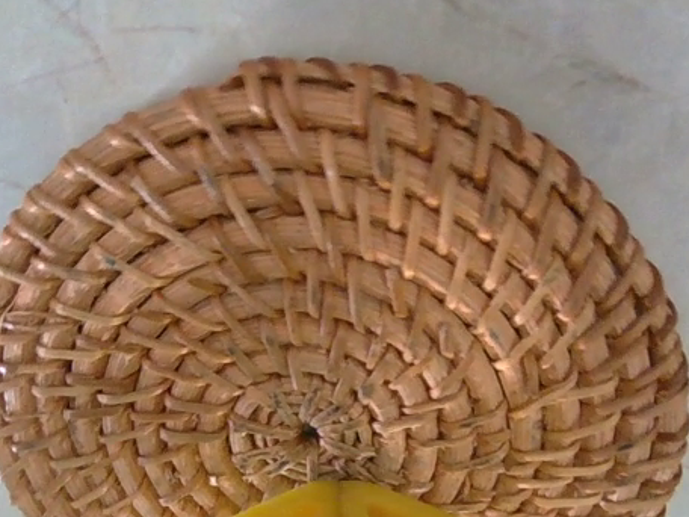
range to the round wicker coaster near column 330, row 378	8 centimetres
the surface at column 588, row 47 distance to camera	7 centimetres
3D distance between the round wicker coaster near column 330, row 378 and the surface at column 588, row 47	5 centimetres
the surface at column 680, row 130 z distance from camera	7 centimetres
